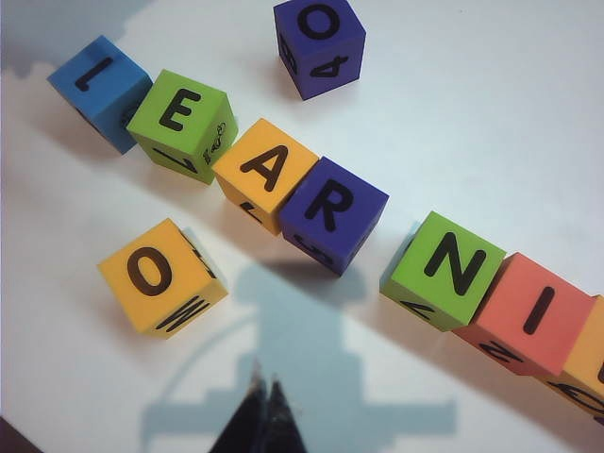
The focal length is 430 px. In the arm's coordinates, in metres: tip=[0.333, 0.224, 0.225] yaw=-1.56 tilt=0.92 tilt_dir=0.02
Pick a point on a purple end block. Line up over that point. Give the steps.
Purple end block: pixel (332, 211)
Going straight down, the gripper lands at: (299, 391)
Offset right in the image ≈ 0.020 m
Offset up in the image ≈ 0.104 m
Image right, in the arm's axes = (cos(yaw), sin(yaw)) = (cos(-1.56), sin(-1.56)) = (0.011, -1.000)
Image up, in the arm's axes = (-sin(yaw), cos(yaw)) = (1.000, 0.011)
Move = offset right × image right + offset up × image up = 0.020 × (0.011, -1.000) + 0.104 × (1.000, 0.011) = (0.104, -0.019) m
Target = tip + move = (0.333, 0.224) + (0.104, -0.019) = (0.437, 0.205) m
Length of the move = √(0.104² + (-0.019)²) = 0.106 m
Lined up before the move (within 0.02 m)? 0.106 ≥ 0.02, so no
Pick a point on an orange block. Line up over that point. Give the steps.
Orange block: pixel (527, 325)
Going straight down, the gripper lands at: (299, 391)
Offset right in the image ≈ 0.129 m
Offset up in the image ≈ 0.039 m
Image right, in the arm's axes = (cos(yaw), sin(yaw)) = (cos(-1.56), sin(-1.56)) = (0.011, -1.000)
Image up, in the arm's axes = (-sin(yaw), cos(yaw)) = (1.000, 0.011)
Move = offset right × image right + offset up × image up = 0.129 × (0.011, -1.000) + 0.039 × (1.000, 0.011) = (0.040, -0.129) m
Target = tip + move = (0.333, 0.224) + (0.040, -0.129) = (0.373, 0.095) m
Length of the move = √(0.040² + (-0.129)²) = 0.135 m
Lined up before the move (within 0.02 m)? 0.135 ≥ 0.02, so no
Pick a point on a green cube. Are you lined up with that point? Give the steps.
Green cube: pixel (183, 125)
Going straight down, the gripper lands at: (299, 391)
Offset right in the image ≈ -0.079 m
Offset up in the image ≈ 0.163 m
Image right, in the arm's axes = (cos(yaw), sin(yaw)) = (cos(-1.56), sin(-1.56)) = (0.011, -1.000)
Image up, in the arm's axes = (-sin(yaw), cos(yaw)) = (1.000, 0.011)
Move = offset right × image right + offset up × image up = -0.079 × (0.011, -1.000) + 0.163 × (1.000, 0.011) = (0.162, 0.081) m
Target = tip + move = (0.333, 0.224) + (0.162, 0.081) = (0.495, 0.305) m
Length of the move = √(0.162² + 0.081²) = 0.181 m
Lined up (within 0.02 m)? 0.181 ≥ 0.02, so no
